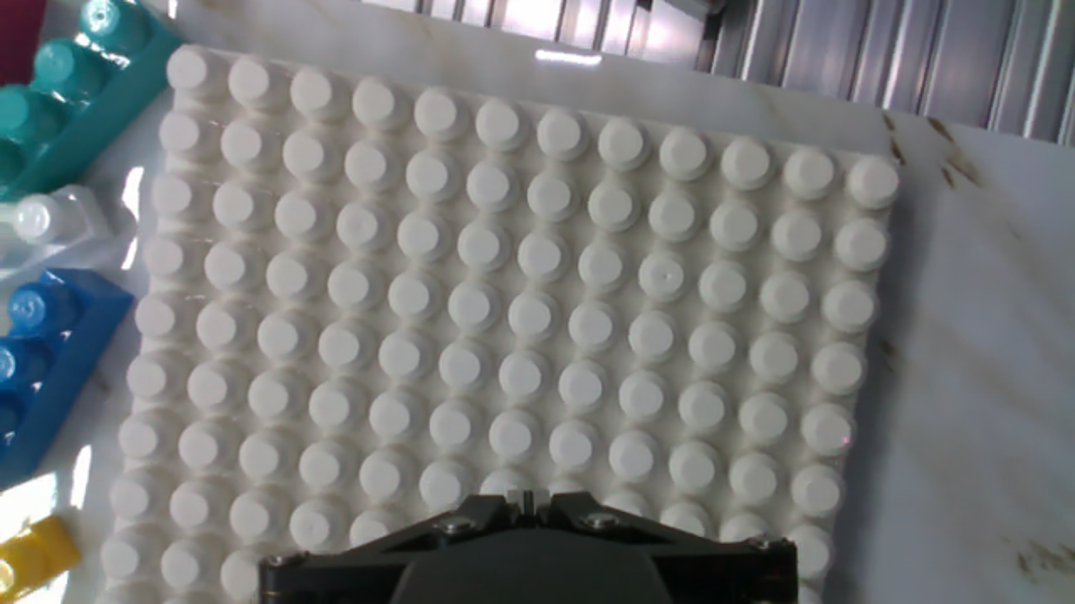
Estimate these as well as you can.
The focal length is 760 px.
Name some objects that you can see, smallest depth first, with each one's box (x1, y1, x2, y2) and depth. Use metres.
- blue toy building block: [0, 0, 181, 201], 0.381 m
- blue toy building block: [0, 268, 133, 490], 0.388 m
- white toy building block: [0, 185, 113, 282], 0.393 m
- white building block baseplate: [102, 47, 899, 604], 0.398 m
- yellow toy building block: [0, 515, 81, 604], 0.422 m

